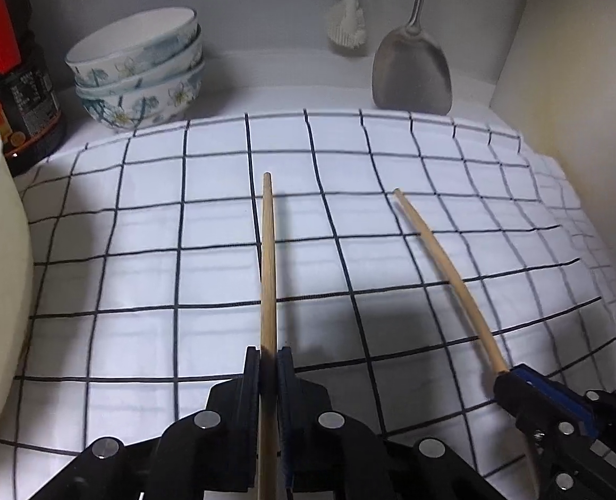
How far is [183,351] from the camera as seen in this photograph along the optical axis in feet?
0.471

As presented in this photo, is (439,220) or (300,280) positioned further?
(439,220)

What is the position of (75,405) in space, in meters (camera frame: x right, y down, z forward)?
(-0.111, 0.075, 0.115)

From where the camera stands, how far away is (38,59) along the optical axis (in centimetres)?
17.8

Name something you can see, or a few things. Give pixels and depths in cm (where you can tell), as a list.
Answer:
- cream wall [598, 52]
- wooden chopstick [268, 260]: 15.8 cm
- white brush [348, 20]: 28.2 cm
- metal spatula [413, 68]: 26.4 cm
- checked cloth [162, 238]: 18.3 cm

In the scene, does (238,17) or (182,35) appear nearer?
(182,35)

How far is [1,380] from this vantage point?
94 millimetres

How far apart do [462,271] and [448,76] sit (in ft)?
0.716

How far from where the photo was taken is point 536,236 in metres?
0.229

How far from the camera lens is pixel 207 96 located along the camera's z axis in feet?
1.010

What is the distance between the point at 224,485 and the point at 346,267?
0.467 feet

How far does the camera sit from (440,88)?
28.2cm

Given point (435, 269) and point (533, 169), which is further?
point (533, 169)

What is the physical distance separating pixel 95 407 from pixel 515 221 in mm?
319

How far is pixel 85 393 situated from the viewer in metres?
0.120

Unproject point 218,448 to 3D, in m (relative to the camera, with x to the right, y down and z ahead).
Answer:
(-0.020, 0.047, 0.065)

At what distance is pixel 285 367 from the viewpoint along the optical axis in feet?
0.329

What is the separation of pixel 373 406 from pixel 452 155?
0.225 metres
